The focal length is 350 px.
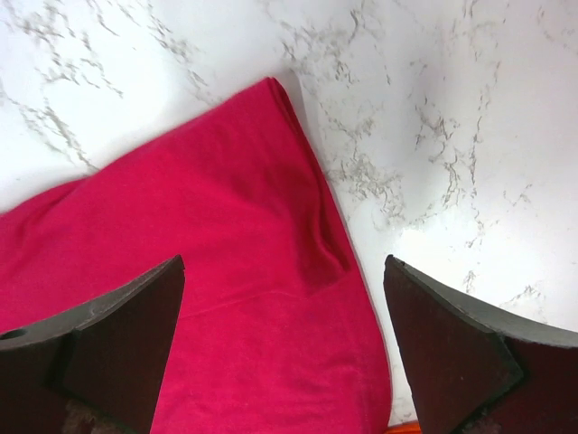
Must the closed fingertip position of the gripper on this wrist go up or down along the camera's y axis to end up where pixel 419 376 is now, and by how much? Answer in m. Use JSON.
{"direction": "down", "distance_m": 0.029}

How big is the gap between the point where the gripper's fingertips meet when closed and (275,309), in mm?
93

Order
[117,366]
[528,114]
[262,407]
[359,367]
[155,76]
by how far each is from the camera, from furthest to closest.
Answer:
1. [262,407]
2. [359,367]
3. [155,76]
4. [528,114]
5. [117,366]

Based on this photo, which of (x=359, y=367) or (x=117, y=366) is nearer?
(x=117, y=366)

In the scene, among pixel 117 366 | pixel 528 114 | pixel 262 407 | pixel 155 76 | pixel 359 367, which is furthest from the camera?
pixel 262 407

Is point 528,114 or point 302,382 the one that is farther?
point 302,382

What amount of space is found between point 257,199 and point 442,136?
10.5 cm

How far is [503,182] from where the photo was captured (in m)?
0.18

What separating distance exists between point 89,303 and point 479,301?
0.11m

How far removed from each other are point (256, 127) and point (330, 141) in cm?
4.1

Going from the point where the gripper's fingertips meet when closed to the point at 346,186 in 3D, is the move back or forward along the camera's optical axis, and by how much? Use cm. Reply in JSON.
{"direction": "forward", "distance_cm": 4.9}

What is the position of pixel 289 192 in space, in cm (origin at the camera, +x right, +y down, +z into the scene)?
(0.1, -1.5, 20.0)

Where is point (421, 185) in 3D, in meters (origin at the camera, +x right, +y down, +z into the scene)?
(0.072, -0.017, 0.189)

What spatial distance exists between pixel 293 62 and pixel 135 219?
5.50 inches

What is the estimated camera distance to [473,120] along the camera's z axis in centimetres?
17.3

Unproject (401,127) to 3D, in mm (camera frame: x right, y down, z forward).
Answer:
(59, -46, 182)

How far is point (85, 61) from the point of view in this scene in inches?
8.15

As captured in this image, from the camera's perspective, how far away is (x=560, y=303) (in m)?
0.19

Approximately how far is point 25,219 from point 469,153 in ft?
0.95

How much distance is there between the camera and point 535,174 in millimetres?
175

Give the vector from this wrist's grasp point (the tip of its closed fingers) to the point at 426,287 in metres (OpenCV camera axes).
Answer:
(0.044, 0.000, -0.042)

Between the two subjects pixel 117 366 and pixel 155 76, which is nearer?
pixel 117 366

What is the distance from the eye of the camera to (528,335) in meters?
0.07

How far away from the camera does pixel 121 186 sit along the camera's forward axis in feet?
0.73

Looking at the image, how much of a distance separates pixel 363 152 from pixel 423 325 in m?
0.11

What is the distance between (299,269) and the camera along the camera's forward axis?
0.670 feet

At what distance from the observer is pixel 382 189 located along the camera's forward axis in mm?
194
